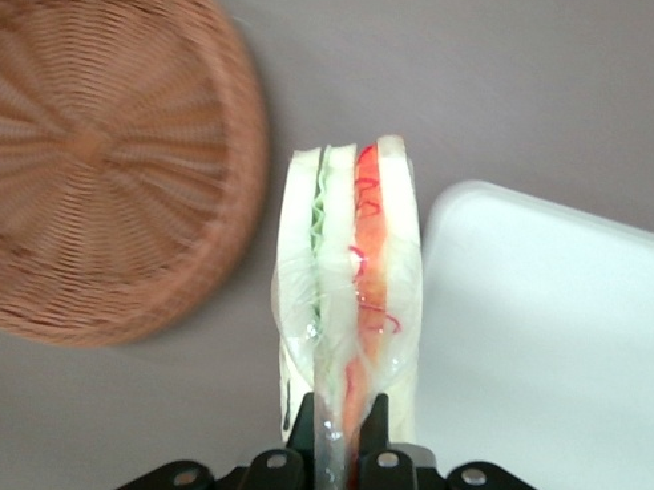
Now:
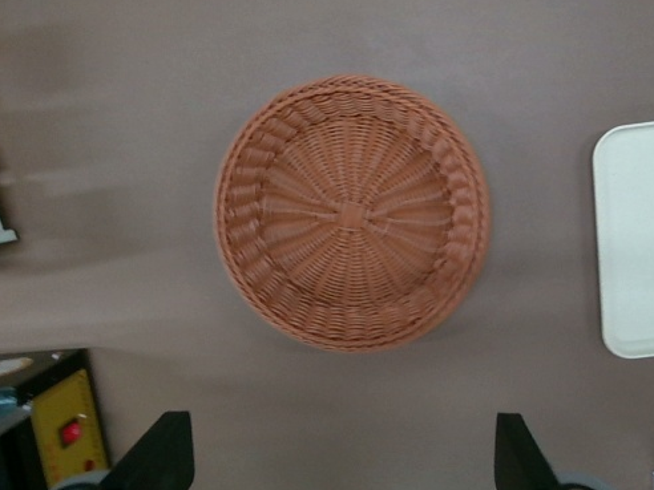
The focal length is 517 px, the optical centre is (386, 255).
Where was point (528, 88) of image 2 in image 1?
[388, 80]
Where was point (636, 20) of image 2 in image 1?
[560, 55]
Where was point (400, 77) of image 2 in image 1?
out of view
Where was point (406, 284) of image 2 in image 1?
[123, 268]
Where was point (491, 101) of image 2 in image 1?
[333, 76]
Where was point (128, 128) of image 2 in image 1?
out of view
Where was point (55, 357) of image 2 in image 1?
out of view
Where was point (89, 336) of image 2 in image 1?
out of view
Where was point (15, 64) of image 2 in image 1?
out of view
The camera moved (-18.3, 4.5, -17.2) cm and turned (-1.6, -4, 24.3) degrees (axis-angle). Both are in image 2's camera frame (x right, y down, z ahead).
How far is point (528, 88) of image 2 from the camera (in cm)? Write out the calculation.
In image 1: (388, 80)
Lens distortion: small
Corrected for the turn = (388, 80) rotated by (1.6, 4, -24.3) degrees = (347, 72)
Parallax in x = 347 − 528 = -181 px
Pixels from centre = 347 − 386 = -39 px
Depth = (focal length × move right − pixels from centre × move ahead) / parallax = (517 × (-18.3) − (-39) × (-17.2)) / (-181) = (-9461.1 − 670.8) / (-181) = -10131.9 / (-181) = 56.0 cm
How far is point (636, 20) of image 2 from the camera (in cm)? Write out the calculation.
In image 1: (560, 55)
Lens distortion: small
Corrected for the turn = (560, 55) rotated by (1.6, 4, -24.3) degrees = (497, -29)
Parallax in x = 497 − 636 = -139 px
Pixels from centre = 497 − 386 = 111 px
Depth = (focal length × move right − pixels from centre × move ahead) / parallax = (517 × (-18.3) − 111 × (-17.2)) / (-139) = (-9461.1 − (-1909.2)) / (-139) = -7551.9 / (-139) = 54.3 cm
